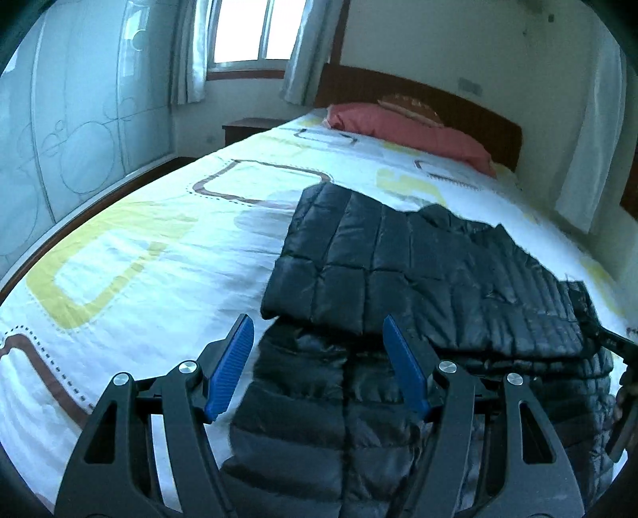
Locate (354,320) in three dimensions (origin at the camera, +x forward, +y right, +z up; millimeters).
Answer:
(162, 24, -42)

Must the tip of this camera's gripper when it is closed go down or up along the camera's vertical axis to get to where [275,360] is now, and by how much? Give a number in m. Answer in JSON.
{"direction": "down", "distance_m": 0.031}

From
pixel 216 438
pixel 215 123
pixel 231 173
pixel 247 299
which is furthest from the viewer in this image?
pixel 215 123

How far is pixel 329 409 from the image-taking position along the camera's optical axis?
0.395 ft

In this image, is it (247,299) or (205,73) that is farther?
(205,73)

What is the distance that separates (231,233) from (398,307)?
207mm

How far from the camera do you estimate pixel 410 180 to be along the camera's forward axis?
57.1cm

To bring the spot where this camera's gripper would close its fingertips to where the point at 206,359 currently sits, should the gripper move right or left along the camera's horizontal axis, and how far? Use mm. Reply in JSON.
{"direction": "left", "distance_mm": 41}

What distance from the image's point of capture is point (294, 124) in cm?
95.8

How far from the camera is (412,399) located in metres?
0.070

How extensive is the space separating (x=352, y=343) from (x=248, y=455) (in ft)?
0.324

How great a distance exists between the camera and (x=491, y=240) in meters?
0.336

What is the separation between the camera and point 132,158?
1.376 m

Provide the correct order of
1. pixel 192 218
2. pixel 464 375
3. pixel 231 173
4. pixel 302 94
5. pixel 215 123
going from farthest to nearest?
pixel 215 123 → pixel 302 94 → pixel 231 173 → pixel 192 218 → pixel 464 375

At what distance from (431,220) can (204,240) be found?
0.316m

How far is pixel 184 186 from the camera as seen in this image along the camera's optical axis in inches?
14.72

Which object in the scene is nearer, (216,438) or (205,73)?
(216,438)

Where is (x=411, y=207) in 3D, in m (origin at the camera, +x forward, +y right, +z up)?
(0.435, 0.176, 0.097)

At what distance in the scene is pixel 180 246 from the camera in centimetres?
24.6

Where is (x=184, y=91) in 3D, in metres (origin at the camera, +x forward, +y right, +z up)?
(1.347, -1.038, 1.293)

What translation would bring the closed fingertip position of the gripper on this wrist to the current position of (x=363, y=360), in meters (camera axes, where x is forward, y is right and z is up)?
(0.018, 0.030, -0.033)

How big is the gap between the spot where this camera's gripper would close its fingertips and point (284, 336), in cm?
3.8

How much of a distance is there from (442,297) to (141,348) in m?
0.249

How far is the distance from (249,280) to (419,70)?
1.670 m

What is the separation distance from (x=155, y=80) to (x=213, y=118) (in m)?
0.666

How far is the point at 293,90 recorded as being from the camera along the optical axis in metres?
1.257

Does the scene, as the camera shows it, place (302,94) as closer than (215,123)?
Yes
